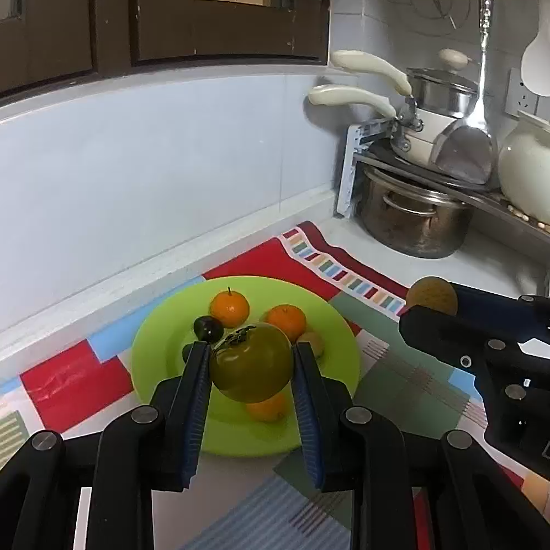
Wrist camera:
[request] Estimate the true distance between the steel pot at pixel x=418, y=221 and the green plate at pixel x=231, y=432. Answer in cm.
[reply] 37.9 cm
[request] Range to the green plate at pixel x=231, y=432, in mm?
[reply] 251 mm
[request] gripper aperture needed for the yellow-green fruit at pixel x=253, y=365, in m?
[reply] 0.028 m
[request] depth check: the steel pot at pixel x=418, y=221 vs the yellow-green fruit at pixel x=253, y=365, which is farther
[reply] the steel pot
